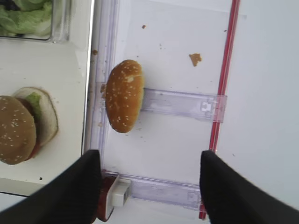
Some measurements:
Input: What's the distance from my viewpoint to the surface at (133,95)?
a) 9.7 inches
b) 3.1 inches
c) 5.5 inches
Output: a
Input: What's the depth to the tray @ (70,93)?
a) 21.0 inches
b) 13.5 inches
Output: b
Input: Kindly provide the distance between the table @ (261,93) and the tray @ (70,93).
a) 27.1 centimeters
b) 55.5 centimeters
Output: a
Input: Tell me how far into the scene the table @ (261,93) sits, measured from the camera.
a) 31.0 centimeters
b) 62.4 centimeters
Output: a
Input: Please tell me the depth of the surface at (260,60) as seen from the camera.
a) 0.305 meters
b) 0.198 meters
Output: a
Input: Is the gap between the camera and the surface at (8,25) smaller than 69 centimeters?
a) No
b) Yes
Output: b
